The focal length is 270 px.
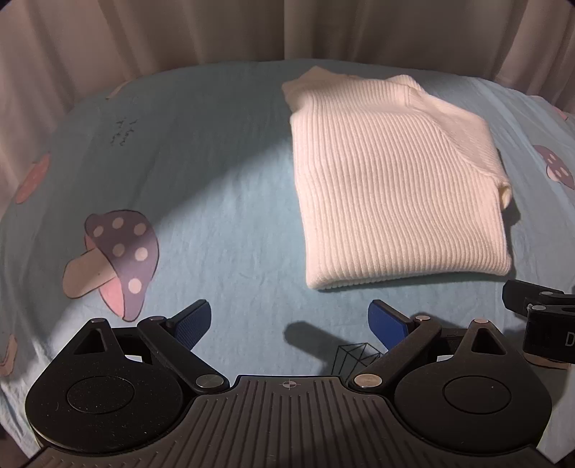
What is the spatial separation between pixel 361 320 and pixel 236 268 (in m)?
0.107

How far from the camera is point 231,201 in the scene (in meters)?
0.252

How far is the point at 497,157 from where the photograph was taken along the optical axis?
0.197m

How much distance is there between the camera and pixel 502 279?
0.609ft

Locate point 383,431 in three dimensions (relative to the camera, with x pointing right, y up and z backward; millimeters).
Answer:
(20, -41, -43)

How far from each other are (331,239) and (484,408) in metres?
0.155

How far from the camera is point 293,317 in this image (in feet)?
0.637

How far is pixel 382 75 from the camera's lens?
349 millimetres

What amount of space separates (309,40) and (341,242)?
450mm

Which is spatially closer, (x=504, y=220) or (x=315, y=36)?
(x=504, y=220)

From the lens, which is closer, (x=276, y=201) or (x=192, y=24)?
(x=276, y=201)

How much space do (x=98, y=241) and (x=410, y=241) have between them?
0.304 metres

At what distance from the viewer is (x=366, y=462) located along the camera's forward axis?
36 millimetres

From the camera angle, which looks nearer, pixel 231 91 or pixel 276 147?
pixel 276 147

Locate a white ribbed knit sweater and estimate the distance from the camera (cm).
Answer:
(391, 187), 19.7 cm

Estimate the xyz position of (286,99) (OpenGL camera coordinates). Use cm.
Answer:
(-0.4, 17.4, -30.7)

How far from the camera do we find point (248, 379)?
2.48 inches

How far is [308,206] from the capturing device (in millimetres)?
209

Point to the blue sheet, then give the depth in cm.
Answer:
[201, 151], 29.3 cm
